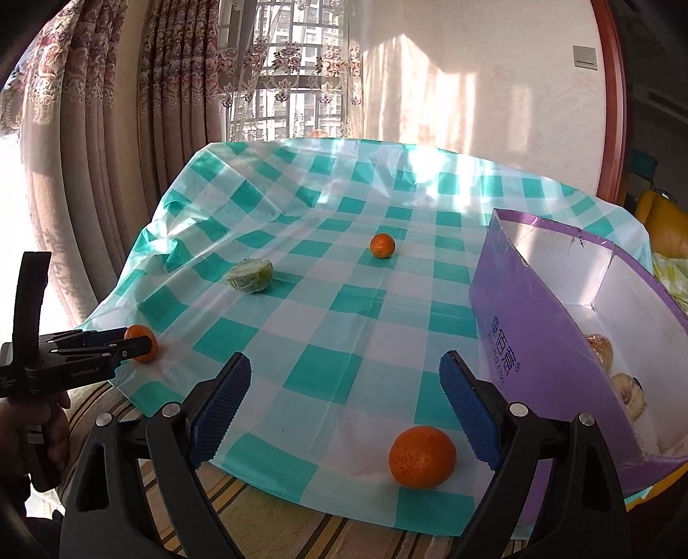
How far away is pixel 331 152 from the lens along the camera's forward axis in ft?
2.127

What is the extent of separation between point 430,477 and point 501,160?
1.054 m

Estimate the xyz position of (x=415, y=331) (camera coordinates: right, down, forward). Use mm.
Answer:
(73, 48, 270)

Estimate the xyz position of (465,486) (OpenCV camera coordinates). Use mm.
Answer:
(84, 141, 131)

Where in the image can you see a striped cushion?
(267,516)

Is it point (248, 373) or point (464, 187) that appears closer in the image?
point (248, 373)

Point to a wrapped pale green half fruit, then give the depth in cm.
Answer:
(250, 275), 29.3 cm

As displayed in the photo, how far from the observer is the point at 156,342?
8.87 inches

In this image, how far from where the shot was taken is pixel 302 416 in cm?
18.7

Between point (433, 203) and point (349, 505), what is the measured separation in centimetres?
60.9

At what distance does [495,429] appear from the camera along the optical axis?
6.1cm

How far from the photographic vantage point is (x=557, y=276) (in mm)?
295

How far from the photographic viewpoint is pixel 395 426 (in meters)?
0.180

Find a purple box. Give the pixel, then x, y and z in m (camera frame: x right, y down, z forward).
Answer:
(516, 326), at (0.127, 0.031, 0.167)

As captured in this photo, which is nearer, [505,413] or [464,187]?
[505,413]

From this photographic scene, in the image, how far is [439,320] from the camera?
283mm

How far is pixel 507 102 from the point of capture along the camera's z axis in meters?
0.669

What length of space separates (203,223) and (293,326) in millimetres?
334

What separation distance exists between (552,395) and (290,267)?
34.8 centimetres

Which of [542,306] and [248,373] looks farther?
[542,306]
